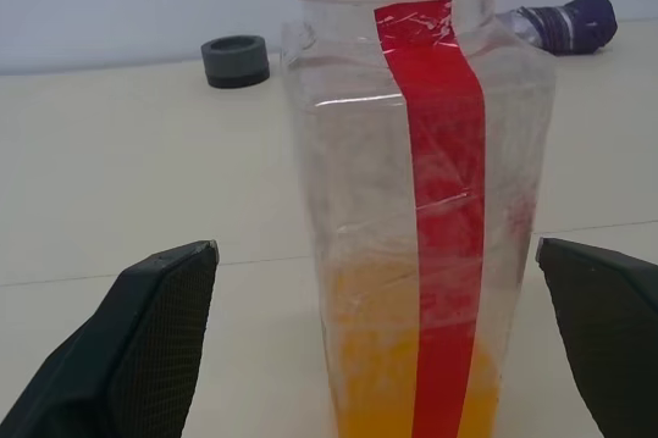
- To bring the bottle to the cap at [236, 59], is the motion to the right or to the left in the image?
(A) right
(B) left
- (B) left
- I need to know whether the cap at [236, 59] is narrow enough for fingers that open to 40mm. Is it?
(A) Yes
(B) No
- (B) No
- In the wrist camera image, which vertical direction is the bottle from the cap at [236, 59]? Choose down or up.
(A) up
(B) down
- (B) down
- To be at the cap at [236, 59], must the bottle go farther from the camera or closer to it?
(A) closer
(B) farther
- (B) farther
